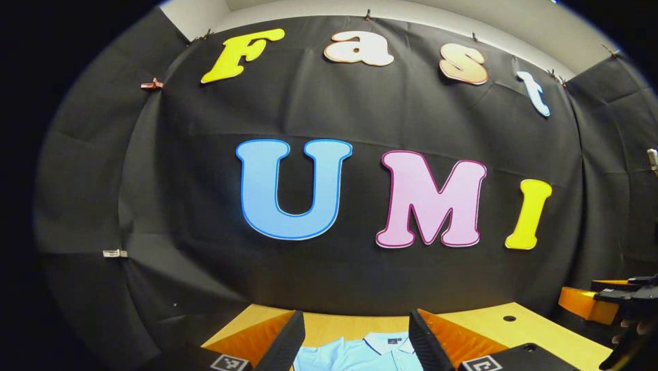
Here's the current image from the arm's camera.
I'd like the distance from the camera to the surface at 336,84. I need it in centimetres. Tell me briefly.
=> Estimated at 61.0 cm.
What's the distance from my viewpoint to the surface at 420,239 (centimetres)? Answer in a sentence.
=> The surface at 420,239 sits about 55.8 cm away.
The surface at 468,172 — depth (centimetres)? Tell me briefly.
=> Approximately 55.1 cm.
How far would I have to move to get from the surface at 513,319 to the surface at 467,313 in a straight line (centimetres)? Answer in a sentence.
=> They're about 18.2 cm apart.
What's the spatial distance between the surface at 468,172 and the surface at 539,214 (centimetres)? Tell me briefly.
=> Around 37.0 cm, point to point.
